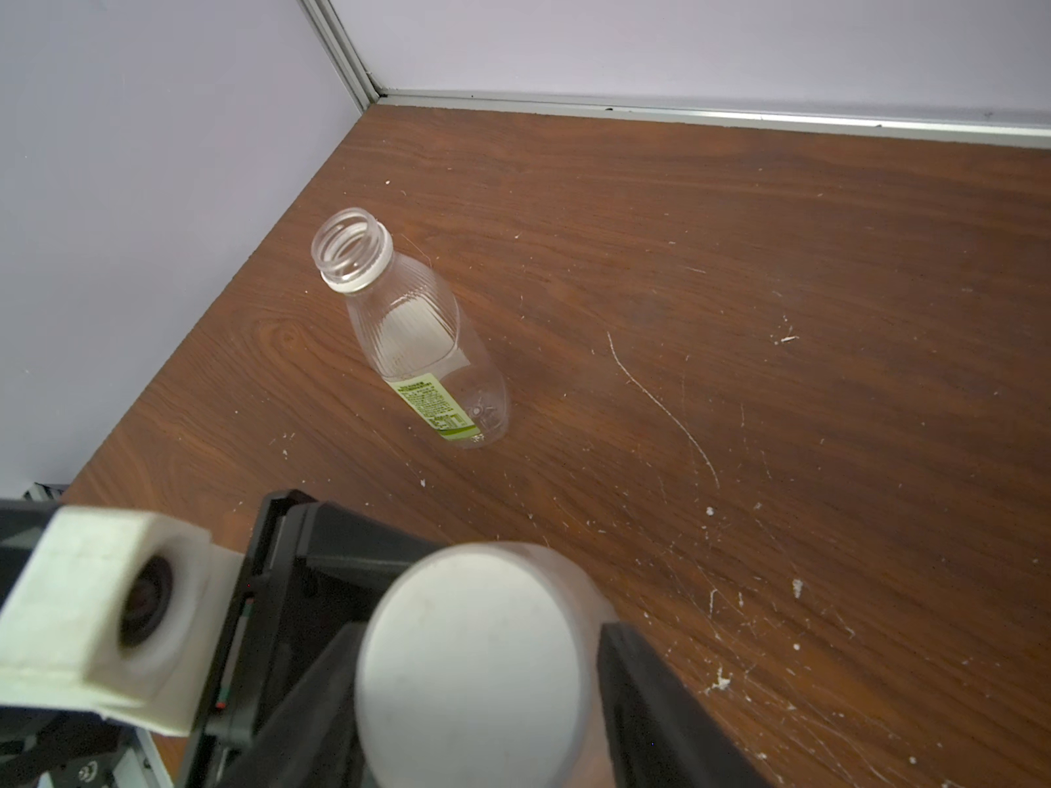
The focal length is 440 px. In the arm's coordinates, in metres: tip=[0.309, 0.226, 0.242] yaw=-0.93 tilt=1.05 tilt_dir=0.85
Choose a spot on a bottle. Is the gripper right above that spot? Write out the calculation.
Bottle: pixel (422, 346)
Going straight down, the gripper lands at: (470, 648)
Error right in the image ≈ -0.062 m
Error up in the image ≈ 0.156 m
Image right, in the arm's axes = (cos(yaw), sin(yaw)) = (cos(-0.93), sin(-0.93)) = (0.598, -0.802)
Image up, in the arm's axes = (-sin(yaw), cos(yaw)) = (0.802, 0.598)
Move = error right × image right + error up × image up = -0.062 × (0.598, -0.802) + 0.156 × (0.802, 0.598) = (0.088, 0.143) m
Goal = tip + move = (0.309, 0.226) + (0.088, 0.143) = (0.397, 0.369) m
Length of the move = √(0.088² + 0.143²) = 0.168 m
Lined up (within 0.02 m)? 0.168 ≥ 0.02, so no
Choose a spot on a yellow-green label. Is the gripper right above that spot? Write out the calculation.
Yellow-green label: pixel (422, 389)
Going straight down, the gripper lands at: (470, 648)
Error right in the image ≈ -0.074 m
Error up in the image ≈ 0.148 m
Image right, in the arm's axes = (cos(yaw), sin(yaw)) = (cos(-0.93), sin(-0.93)) = (0.598, -0.802)
Image up, in the arm's axes = (-sin(yaw), cos(yaw)) = (0.802, 0.598)
Move = error right × image right + error up × image up = -0.074 × (0.598, -0.802) + 0.148 × (0.802, 0.598) = (0.074, 0.148) m
Goal = tip + move = (0.309, 0.226) + (0.074, 0.148) = (0.383, 0.374) m
Length of the move = √(0.074² + 0.148²) = 0.165 m
Lined up (within 0.02 m)? 0.165 ≥ 0.02, so no
